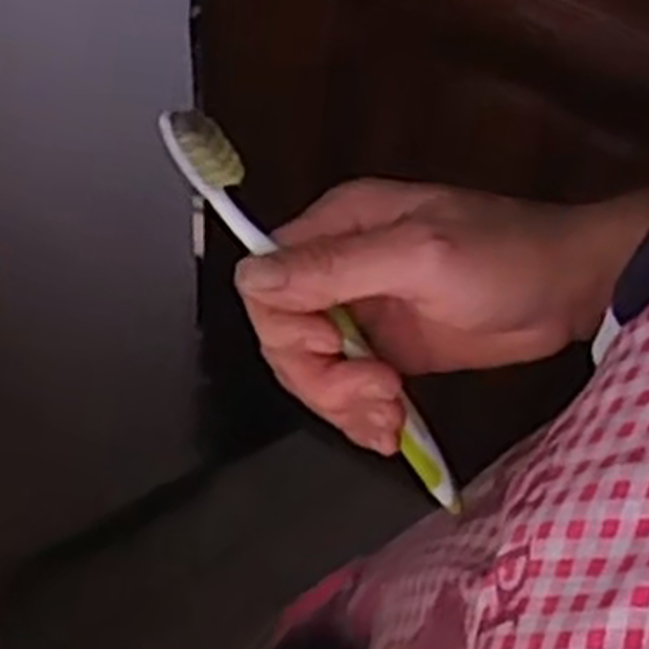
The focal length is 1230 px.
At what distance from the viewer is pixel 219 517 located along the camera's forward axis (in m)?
1.54

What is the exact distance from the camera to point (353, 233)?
1.295 feet

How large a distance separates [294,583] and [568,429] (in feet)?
4.36

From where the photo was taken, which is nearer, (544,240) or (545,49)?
(544,240)

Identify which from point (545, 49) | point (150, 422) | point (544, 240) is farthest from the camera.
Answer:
point (150, 422)

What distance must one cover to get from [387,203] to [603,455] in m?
0.13

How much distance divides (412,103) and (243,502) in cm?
84.8

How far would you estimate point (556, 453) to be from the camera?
316 millimetres

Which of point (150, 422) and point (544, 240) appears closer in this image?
point (544, 240)

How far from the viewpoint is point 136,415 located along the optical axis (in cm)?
145.5

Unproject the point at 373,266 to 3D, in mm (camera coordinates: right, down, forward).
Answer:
(15, -18, 381)

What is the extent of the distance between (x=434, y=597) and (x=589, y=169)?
0.40m

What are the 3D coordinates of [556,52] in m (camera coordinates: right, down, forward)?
(0.133, -0.157, 0.709)

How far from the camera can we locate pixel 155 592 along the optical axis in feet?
4.95

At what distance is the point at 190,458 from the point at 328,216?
1.13m

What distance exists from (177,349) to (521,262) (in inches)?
43.02

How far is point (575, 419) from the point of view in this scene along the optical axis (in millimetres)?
321

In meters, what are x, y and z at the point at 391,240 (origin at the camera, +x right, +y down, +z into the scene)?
(0.021, -0.026, 0.383)

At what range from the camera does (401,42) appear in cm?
78.4

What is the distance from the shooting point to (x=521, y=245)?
1.282 feet

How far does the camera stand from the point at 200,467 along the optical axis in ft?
4.95

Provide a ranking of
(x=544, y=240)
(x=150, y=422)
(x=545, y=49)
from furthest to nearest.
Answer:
(x=150, y=422), (x=545, y=49), (x=544, y=240)

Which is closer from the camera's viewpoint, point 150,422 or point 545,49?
point 545,49
